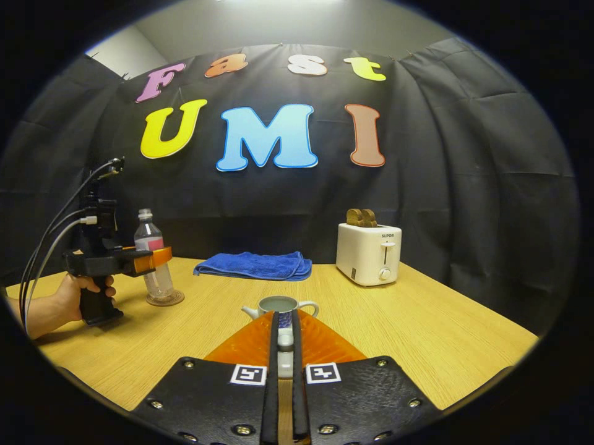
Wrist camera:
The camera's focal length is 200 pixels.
Q: Kindly provide the distance between the coaster at pixel x=169, y=301 and pixel x=221, y=180. Give it in centimetres. Spell it out.
A: Forty-eight centimetres.
Q: need distance the wooden table at pixel x=430, y=334 to the white toaster at pixel x=369, y=253
Give it in centimetres. Spell it out.
A: Twenty-six centimetres.
Q: Depth reading at the folded blue cloth at pixel x=254, y=266, in centimetres? Spell it out.
A: Fifty-four centimetres.
Q: Where along the depth axis is the white toaster at pixel x=369, y=253, counting from the camera, in centimetres? Spell it out.
A: Forty-four centimetres.
